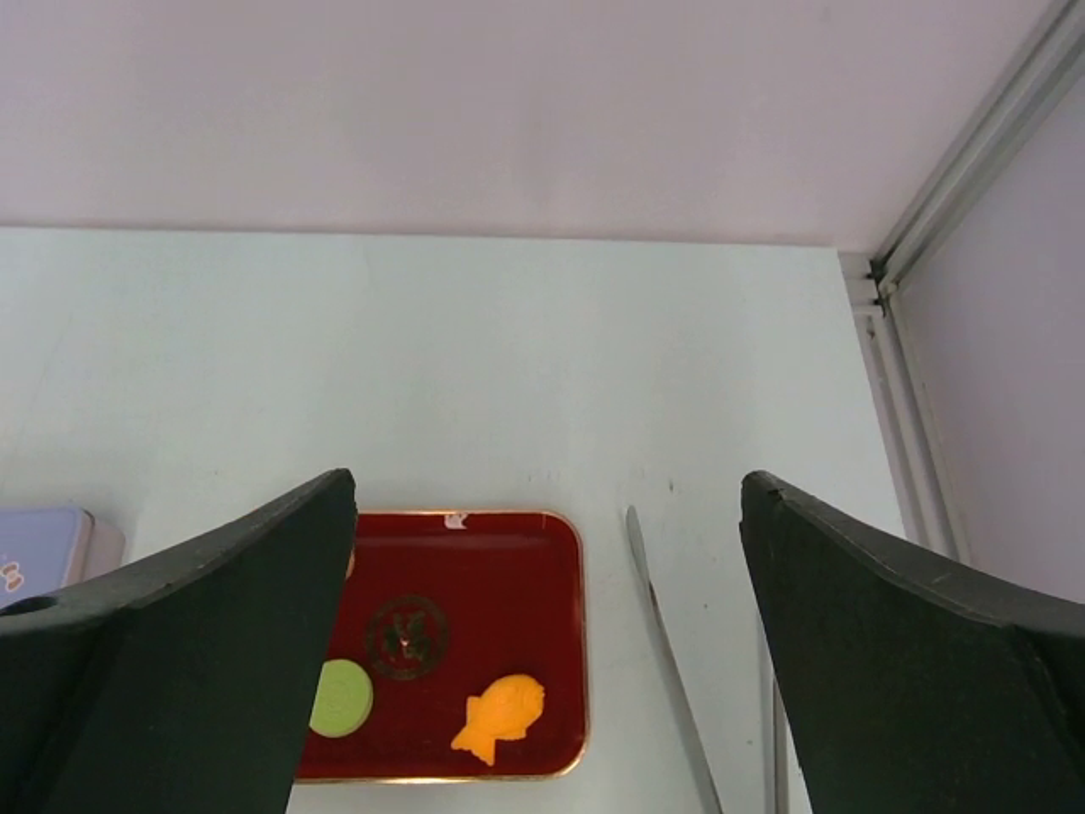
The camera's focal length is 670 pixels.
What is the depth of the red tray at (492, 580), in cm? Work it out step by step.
Real span ≈ 16.8 cm
Opposite edges: (443, 512), (443, 777)
Apparent span = 777 - 512 = 265 px
Distance = focal length × real span / apparent span = 670 × 16.8 / 265 = 42.5 cm
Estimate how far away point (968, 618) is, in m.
0.070
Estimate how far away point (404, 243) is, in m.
0.604
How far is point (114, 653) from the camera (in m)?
0.069
